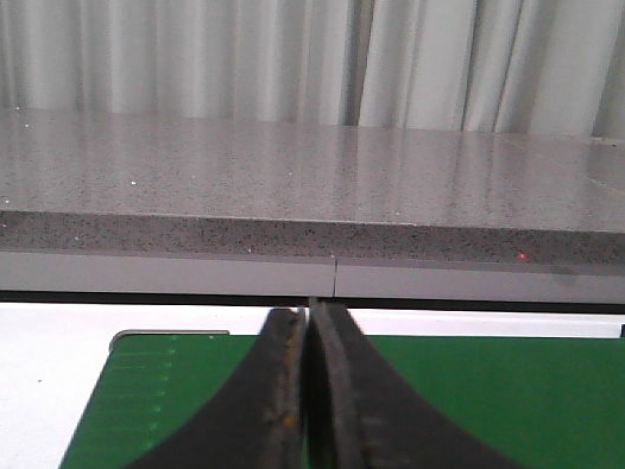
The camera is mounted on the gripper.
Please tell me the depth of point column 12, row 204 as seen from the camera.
56.6 cm
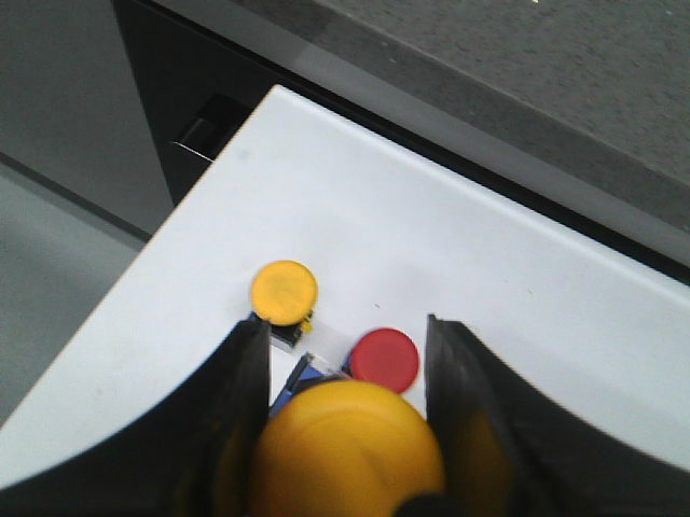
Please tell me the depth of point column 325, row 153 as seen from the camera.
42.3 cm
